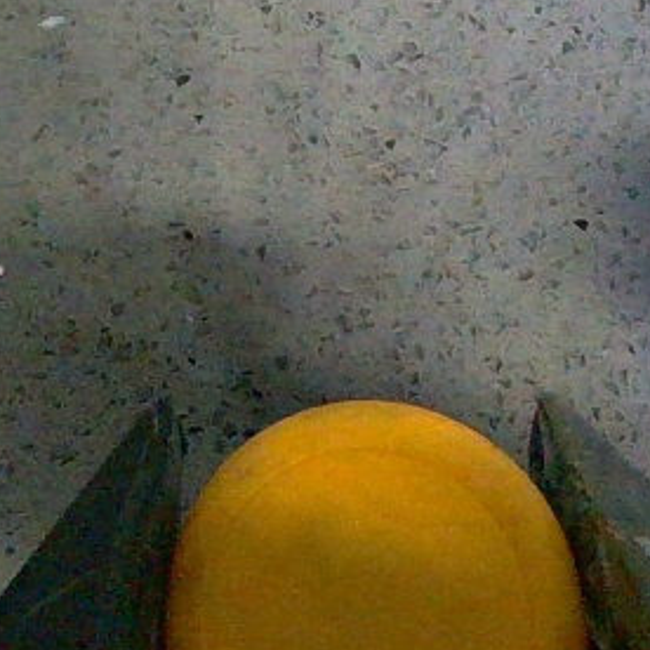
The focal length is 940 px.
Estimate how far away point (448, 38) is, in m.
0.19
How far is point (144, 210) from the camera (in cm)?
17.3
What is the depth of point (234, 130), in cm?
17.9
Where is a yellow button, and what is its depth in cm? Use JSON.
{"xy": [375, 613], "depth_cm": 7.8}
